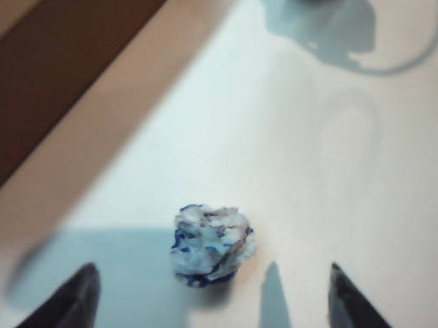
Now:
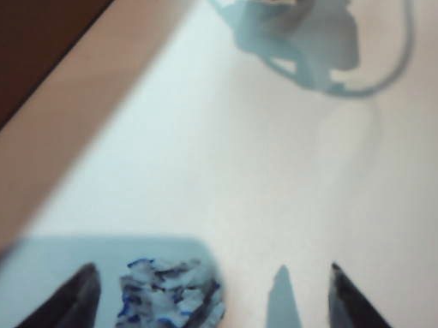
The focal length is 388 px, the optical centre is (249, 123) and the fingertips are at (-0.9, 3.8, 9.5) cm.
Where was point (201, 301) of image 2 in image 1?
[238, 237]
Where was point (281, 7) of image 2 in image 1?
[315, 3]
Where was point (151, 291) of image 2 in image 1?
[200, 227]
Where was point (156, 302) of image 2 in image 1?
[205, 234]
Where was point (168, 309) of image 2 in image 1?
[214, 240]
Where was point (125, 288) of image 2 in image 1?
[180, 224]
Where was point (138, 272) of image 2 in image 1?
[189, 214]
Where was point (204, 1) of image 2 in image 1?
out of view
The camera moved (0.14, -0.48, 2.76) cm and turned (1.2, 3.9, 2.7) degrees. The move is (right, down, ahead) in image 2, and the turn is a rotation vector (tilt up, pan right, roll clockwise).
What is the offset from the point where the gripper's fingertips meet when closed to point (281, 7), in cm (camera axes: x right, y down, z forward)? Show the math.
In image 1: (315, 3)
Lens distortion: small
With the camera's turn undone = (315, 3) rotated by (-1.2, -3.9, -2.7) degrees = (282, 11)
Shift in y = 11 − 7 = 4 px, too small to triangulate
Estimated depth ≈ 19.0 cm
Right of the camera = (x − centre x) × depth ÷ focal length = (281 − 249) × 19.0 ÷ 388 = 1.6 cm
Down from the camera = (y − centre y) × depth ÷ focal length = (7 − 123) × 19.0 ÷ 388 = -5.7 cm
From the fingertips = (right, down, depth) − fingertips = (1.6, -5.7, 19.0) − (-0.9, 3.8, 9.5) = (2.5, -9.5, 9.5) cm
Between the fingers? no
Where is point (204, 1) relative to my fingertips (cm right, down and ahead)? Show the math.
In image 1: out of view, so can't triangulate
Estimated depth ≈ 18.6 cm
Right of the camera = (x − centre x) × depth ÷ focal length = (204 − 249) × 18.6 ÷ 388 = -2.2 cm
Down from the camera = (y − centre y) × depth ÷ focal length = (1 − 123) × 18.6 ÷ 388 = -5.8 cm
From the fingertips = (right, down, depth) − fingertips = (-2.2, -5.8, 18.6) − (-0.9, 3.8, 9.5) = (-1.3, -9.6, 9.1) cm
Between the fingers? no
